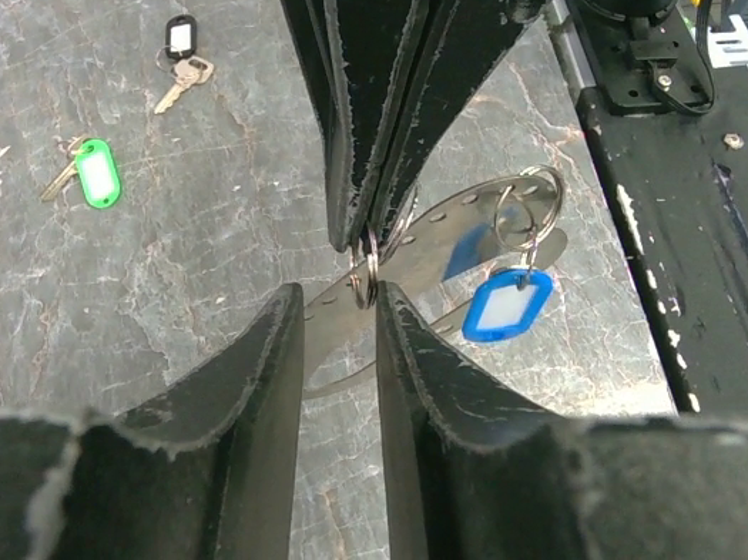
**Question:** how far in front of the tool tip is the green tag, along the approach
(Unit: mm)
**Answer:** ~189 mm

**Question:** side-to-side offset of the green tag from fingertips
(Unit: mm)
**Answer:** left by 152 mm

